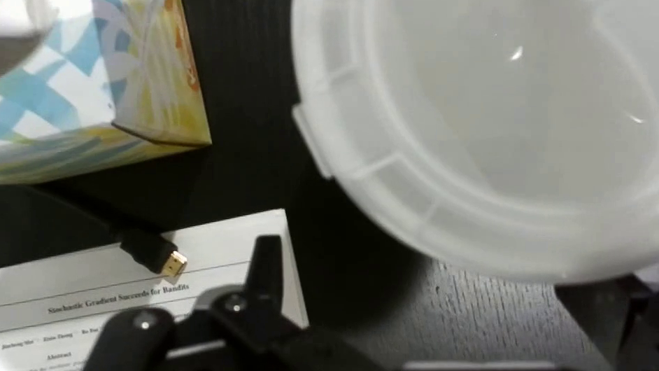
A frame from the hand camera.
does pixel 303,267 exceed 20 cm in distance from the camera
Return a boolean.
true
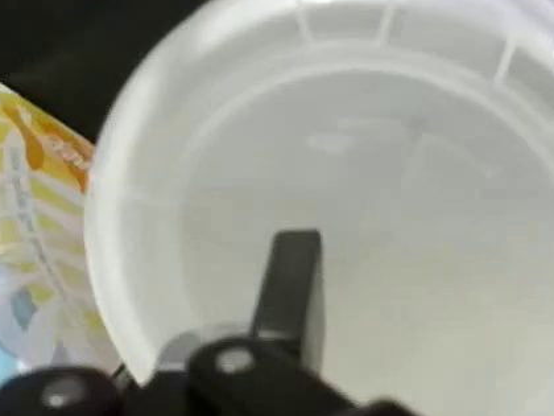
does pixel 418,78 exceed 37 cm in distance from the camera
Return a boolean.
false
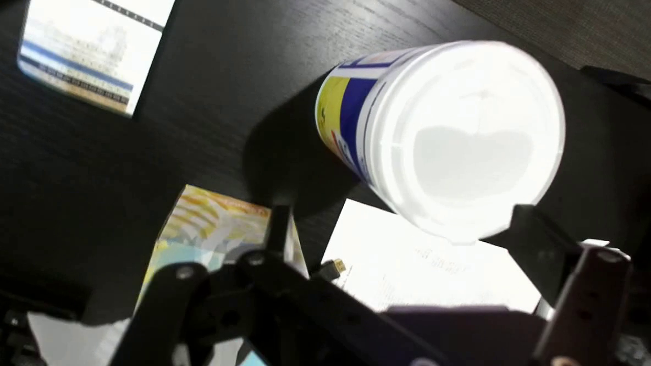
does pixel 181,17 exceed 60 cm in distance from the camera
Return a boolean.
false
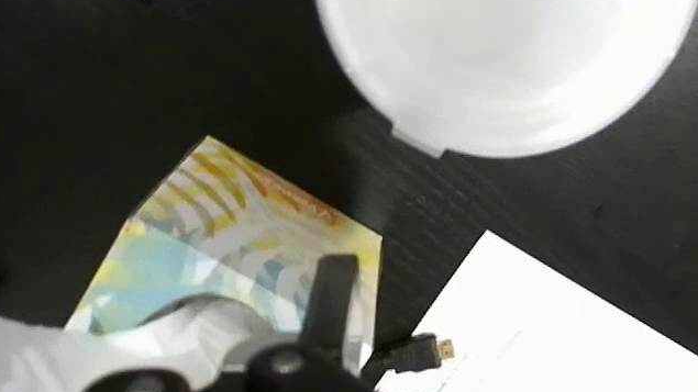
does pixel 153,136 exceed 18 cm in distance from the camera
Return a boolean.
true
